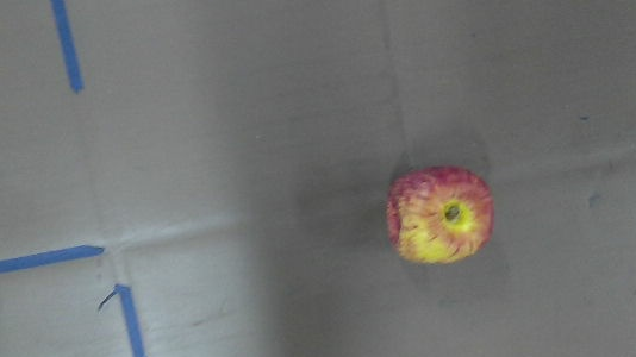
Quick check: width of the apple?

74 mm

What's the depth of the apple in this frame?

388 mm

